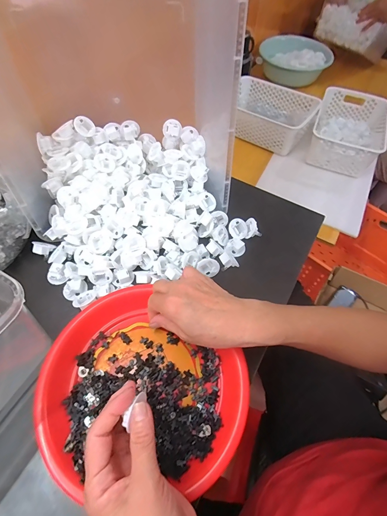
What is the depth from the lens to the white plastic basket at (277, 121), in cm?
95.4
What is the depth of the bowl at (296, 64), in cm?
118.4
